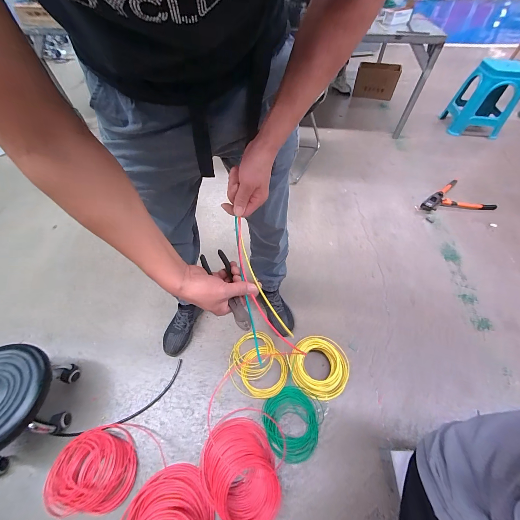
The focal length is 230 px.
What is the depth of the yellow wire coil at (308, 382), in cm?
89.3
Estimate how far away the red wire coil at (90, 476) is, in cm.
74.0
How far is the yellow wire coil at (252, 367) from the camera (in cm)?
92.5
